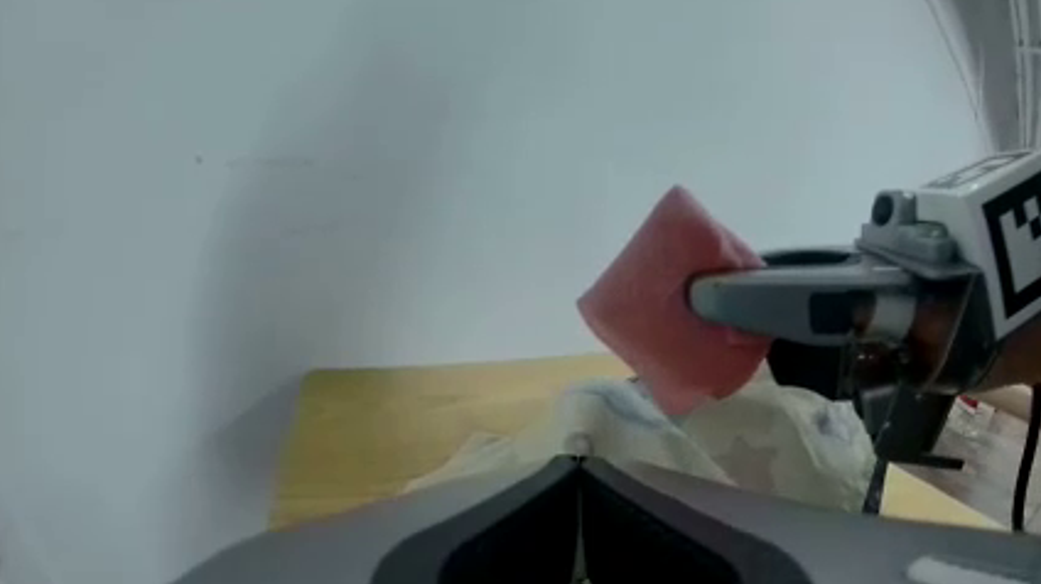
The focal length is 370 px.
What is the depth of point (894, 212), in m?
0.16
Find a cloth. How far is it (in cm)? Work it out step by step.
Pixel: (666, 293)
Edges: (625, 248), (753, 376)
Size in pixels = sqrt((753 - 625)**2 + (376 - 248)**2) = 181 px
Actual size ~ 9.9 cm
Distance = focal length * actual size / size in pixels = 370 * 9.9 / 181 = 20.2 cm
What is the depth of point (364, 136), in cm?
36.9
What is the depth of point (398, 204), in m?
0.41
